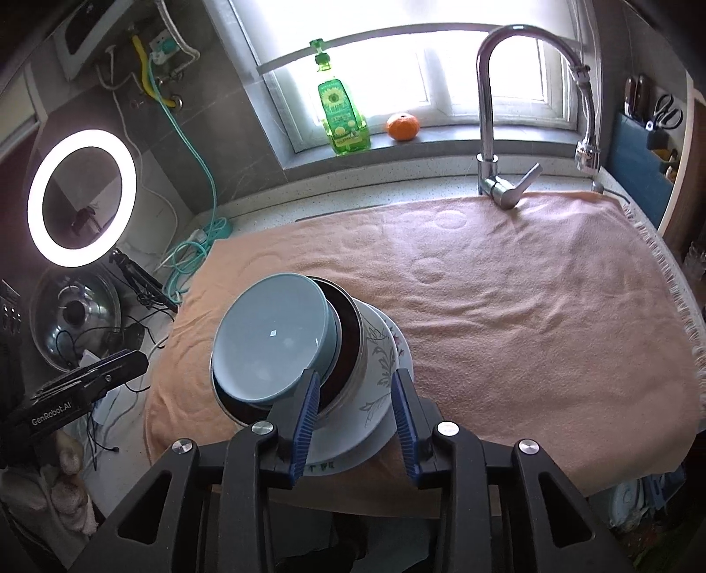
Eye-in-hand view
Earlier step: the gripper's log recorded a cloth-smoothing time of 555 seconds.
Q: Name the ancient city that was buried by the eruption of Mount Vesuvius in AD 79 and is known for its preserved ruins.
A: Pompeii
Q: how far away is the metal bowl at (x=349, y=331) from the camera in this shot
A: 202 millimeters
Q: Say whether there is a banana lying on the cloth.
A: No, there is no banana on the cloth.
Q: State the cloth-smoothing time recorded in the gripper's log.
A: The recorded cloth-smoothing time was 555 seconds.
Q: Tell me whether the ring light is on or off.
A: The ring light is on.
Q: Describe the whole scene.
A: A stack of bowls and plates sits on a peach-coloured cloth spread over a counter, with two black gripper fingers in front of it. Behind it are a tall chrome faucet and a bright window whose sill holds a green bottle and an orange fruit. A glowing ring light and some cables are on the left.
